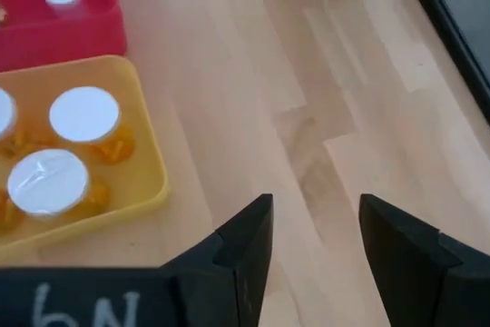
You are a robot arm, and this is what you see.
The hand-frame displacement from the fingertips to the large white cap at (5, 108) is 0.200 m to the left, 0.021 m up and 0.101 m forward.
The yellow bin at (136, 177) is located 0.216 m from the end effector's fingertips.
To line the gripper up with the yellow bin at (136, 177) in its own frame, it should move 0.146 m to the left and 0.052 m down.
